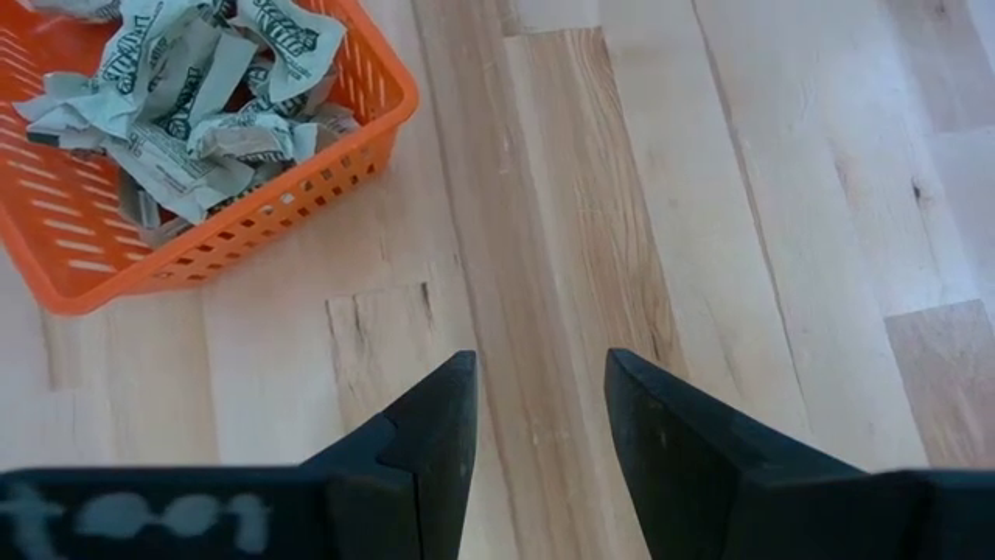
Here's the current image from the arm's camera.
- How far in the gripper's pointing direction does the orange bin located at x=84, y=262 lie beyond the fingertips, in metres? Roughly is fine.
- Approximately 0.04 metres.
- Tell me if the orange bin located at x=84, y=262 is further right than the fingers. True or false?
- False.
